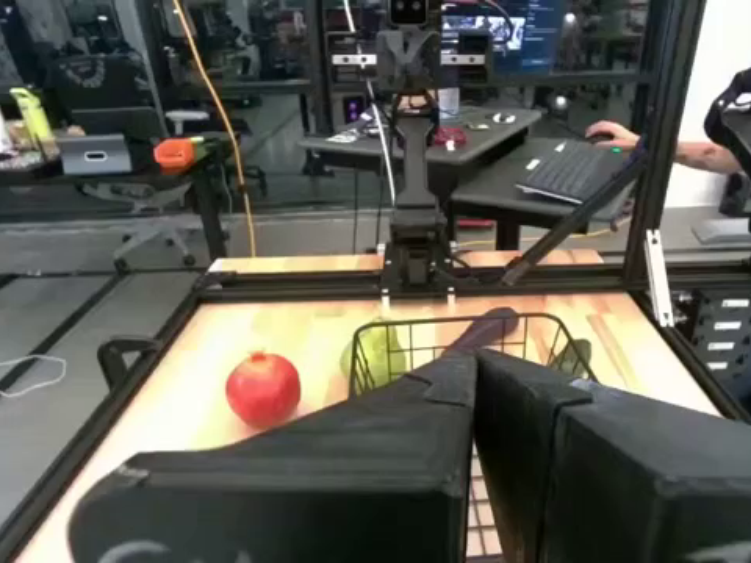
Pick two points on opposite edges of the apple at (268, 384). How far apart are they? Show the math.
True size: about 7.6 cm
Edge pixels: (238, 415), (290, 363)
Size in the image = sqrt((290 - 238)^2 + (415 - 363)^2) = 74 px
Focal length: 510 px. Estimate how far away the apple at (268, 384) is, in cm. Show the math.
Distance from the camera = focal length * true size / size in the image = 510 * 7.6 / 74 = 52.4 cm
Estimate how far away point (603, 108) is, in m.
3.163
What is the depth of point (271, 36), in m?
3.023
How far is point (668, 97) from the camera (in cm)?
70.0
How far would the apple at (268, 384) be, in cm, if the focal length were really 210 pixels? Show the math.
Distance from the camera = focal length * true size / size in the image = 210 * 7.6 / 74 = 21.6 cm
